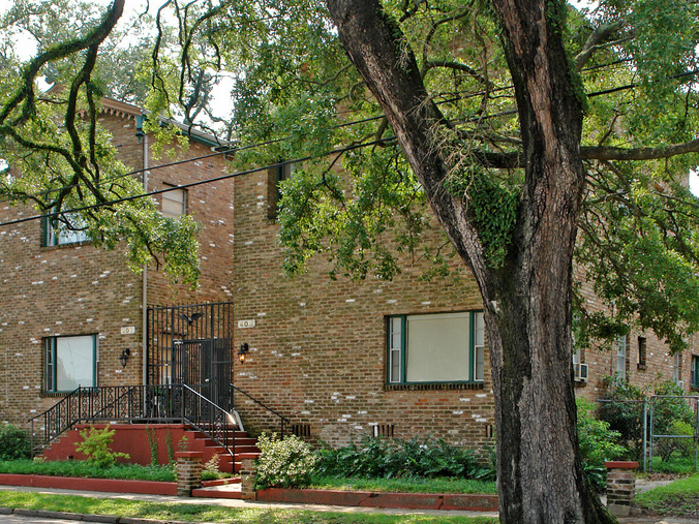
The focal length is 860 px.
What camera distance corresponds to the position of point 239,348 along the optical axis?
19.1 metres

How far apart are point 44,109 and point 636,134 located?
492 inches

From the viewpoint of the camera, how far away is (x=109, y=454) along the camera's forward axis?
1880cm

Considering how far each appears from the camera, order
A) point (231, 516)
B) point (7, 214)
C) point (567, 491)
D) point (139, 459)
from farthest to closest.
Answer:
1. point (7, 214)
2. point (139, 459)
3. point (231, 516)
4. point (567, 491)

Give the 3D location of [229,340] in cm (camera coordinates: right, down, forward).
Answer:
(-278, 182, 1982)

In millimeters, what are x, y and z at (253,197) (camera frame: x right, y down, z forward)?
(-2145, -1433, 19327)

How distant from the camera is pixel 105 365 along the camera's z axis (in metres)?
21.2

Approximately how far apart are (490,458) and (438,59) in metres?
7.02

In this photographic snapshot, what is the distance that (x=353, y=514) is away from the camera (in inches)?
501

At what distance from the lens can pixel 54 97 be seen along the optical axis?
19.9 metres

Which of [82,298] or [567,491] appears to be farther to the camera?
[82,298]

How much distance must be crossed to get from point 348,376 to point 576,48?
819cm

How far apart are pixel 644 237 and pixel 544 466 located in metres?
5.32

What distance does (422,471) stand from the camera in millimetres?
15612

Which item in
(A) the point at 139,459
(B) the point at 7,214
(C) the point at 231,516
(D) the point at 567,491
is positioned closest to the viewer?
(D) the point at 567,491

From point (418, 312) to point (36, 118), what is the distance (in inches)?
337

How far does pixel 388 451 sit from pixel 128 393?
688 centimetres

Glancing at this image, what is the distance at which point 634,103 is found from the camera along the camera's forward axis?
39.8ft

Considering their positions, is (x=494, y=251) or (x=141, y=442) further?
(x=141, y=442)

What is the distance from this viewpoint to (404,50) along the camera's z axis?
1115 cm

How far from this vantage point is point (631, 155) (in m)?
12.1

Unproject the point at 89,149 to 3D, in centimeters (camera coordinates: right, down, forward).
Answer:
(-543, -235, 1799)

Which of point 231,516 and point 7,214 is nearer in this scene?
point 231,516
